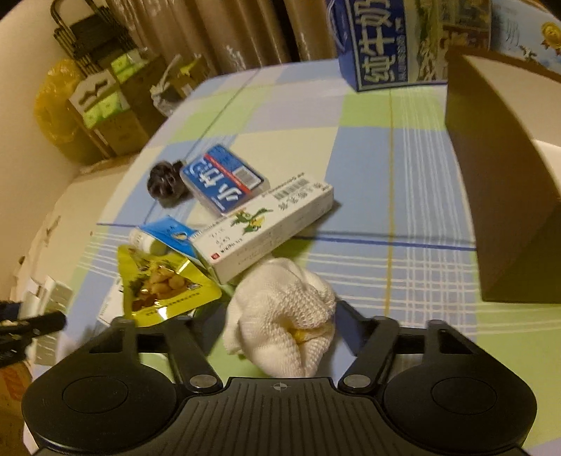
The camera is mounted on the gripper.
Input: In terms of distance to the camera, which is greater: the brown box at pixel column 501, row 196 or the yellow snack pouch at pixel column 165, row 284?
(A) the yellow snack pouch (B) the brown box
Output: A
Input: Please tell me the depth of the point at column 304, row 134 as seen from the camera.
(A) 0.592 m (B) 0.321 m
Output: B
Input: Depth of the point at column 181, row 343 from the viewer?
(A) 0.158 m (B) 0.076 m
Output: B
Input: Can you measure the brown box at pixel column 501, row 196 to the point at column 304, row 134?
(A) 0.393 m (B) 0.251 m
Output: B
Input: The point at column 453, row 228 and the point at column 286, row 54: which of them is farther from the lens?
(A) the point at column 286, row 54 (B) the point at column 453, row 228
Output: A
Input: From where the camera stands, is the point at column 229, row 121 or the point at column 358, row 194 closer?
(A) the point at column 229, row 121 (B) the point at column 358, row 194
Output: B
Input: Depth reading at the point at column 439, row 66?
(A) 3.120 m (B) 0.297 m (C) 0.651 m (D) 1.425 m
Output: B
Input: Not the pixel distance, the real one: how far is the point at column 453, row 228 from the point at column 439, row 66?
(A) 0.681 m (B) 0.311 m (C) 3.255 m (D) 1.488 m
Output: B
